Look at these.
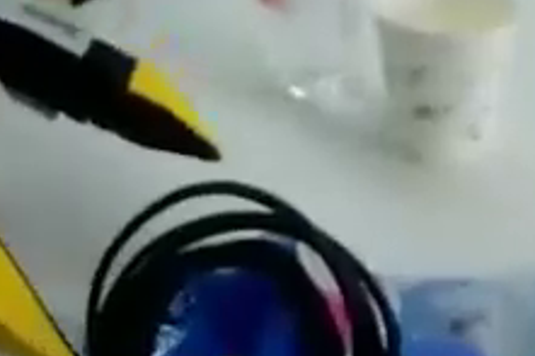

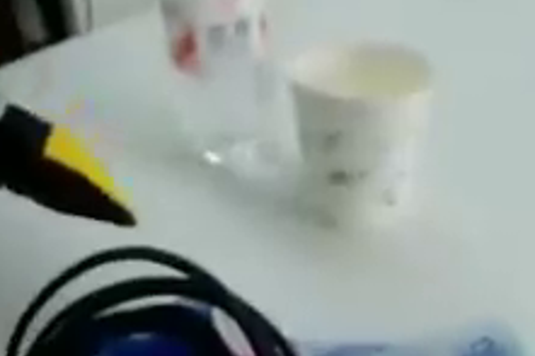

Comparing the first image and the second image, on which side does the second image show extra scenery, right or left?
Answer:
right
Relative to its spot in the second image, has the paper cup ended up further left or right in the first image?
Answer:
right
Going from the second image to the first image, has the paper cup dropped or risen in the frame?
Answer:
risen
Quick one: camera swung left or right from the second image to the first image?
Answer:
left
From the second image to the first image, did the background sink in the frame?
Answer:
no
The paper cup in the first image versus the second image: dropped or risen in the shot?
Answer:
risen
